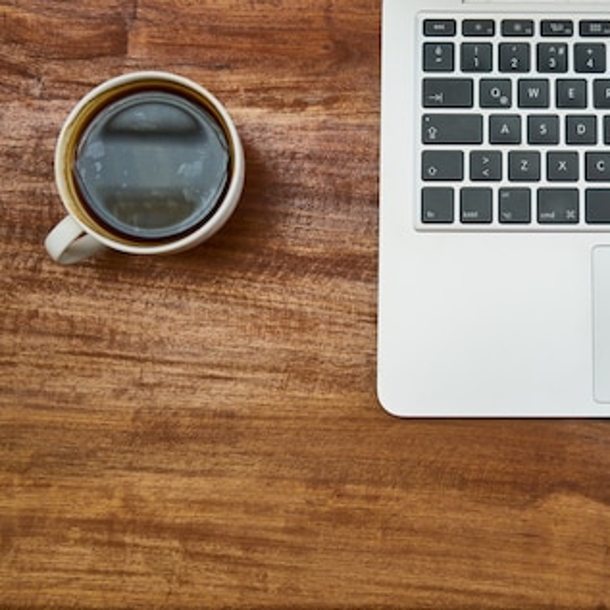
The image puts the white mug at [145, 168] at a depth of 86.1 cm.
The surface at [376, 237] lies at roughly 88.8 cm from the camera.
From the viewpoint of this photo, the surface at [476, 58] is 88.2 cm away.
